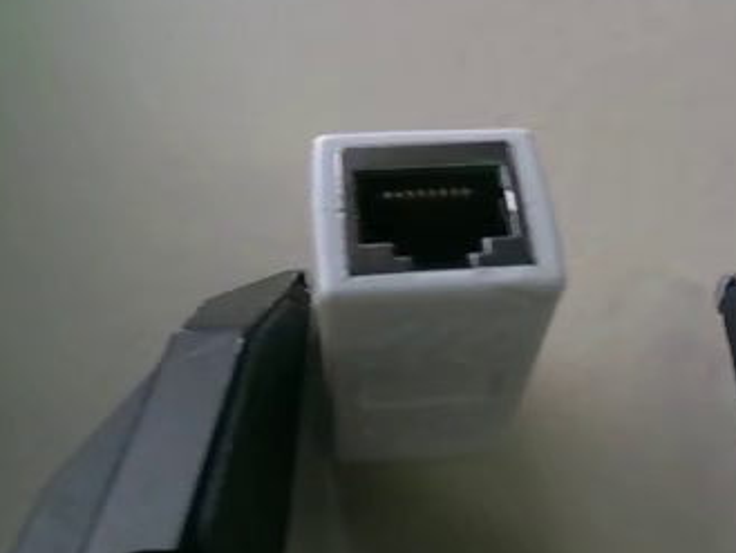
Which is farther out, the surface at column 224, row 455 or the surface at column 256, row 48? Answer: the surface at column 256, row 48
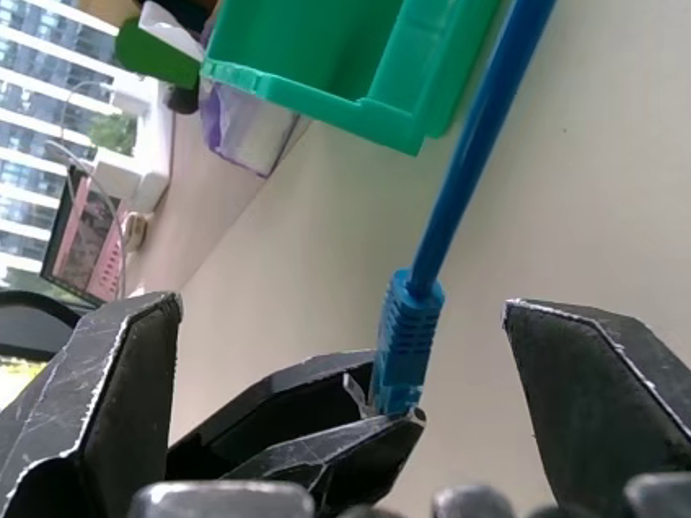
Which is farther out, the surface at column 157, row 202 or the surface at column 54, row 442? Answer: the surface at column 157, row 202
